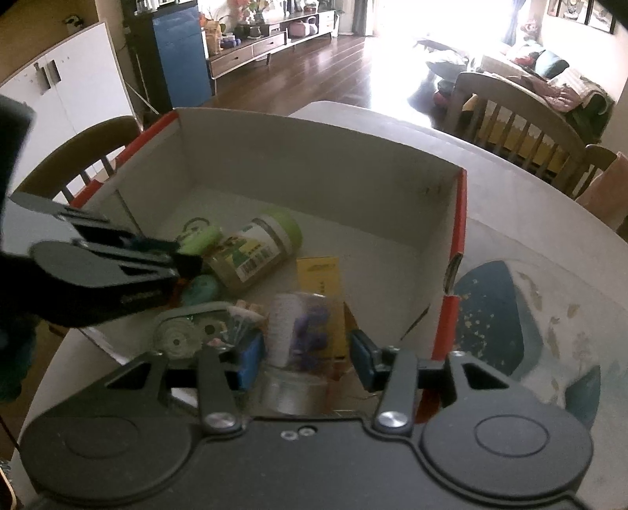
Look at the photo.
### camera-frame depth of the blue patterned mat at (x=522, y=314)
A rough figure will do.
0.25 m

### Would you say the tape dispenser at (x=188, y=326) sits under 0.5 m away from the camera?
Yes

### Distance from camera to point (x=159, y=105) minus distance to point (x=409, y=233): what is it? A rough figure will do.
1.44 m

